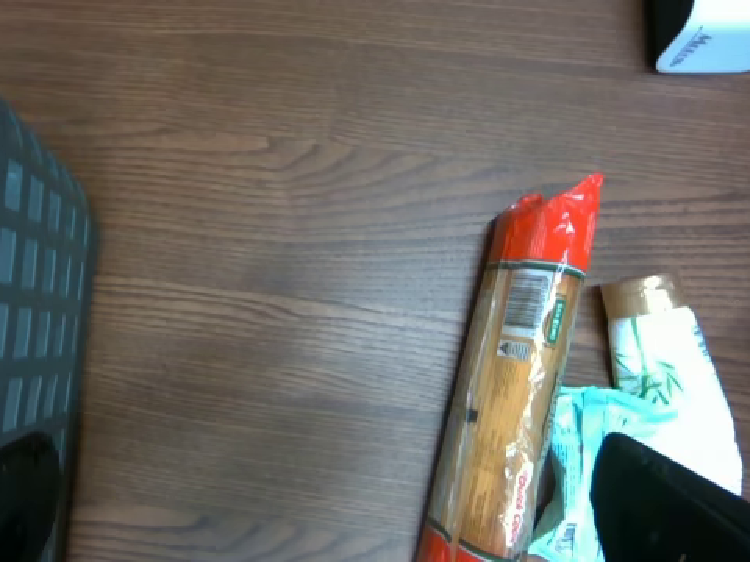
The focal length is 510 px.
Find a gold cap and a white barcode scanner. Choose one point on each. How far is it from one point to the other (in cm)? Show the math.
Gold cap: pixel (639, 295), depth ≈ 34.2 cm
White barcode scanner: pixel (713, 36), depth ≈ 35.6 cm
Gap across the image ≈ 19.3 cm
Depth gap = 35.6 − 34.2 = 1.4 cm
Distance = √(gap across the image² + depth gap²) = √(19.3² + 1.4²) = 19.4 cm
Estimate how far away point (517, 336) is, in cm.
31.9
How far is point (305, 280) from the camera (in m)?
0.38
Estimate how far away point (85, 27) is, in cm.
40.7
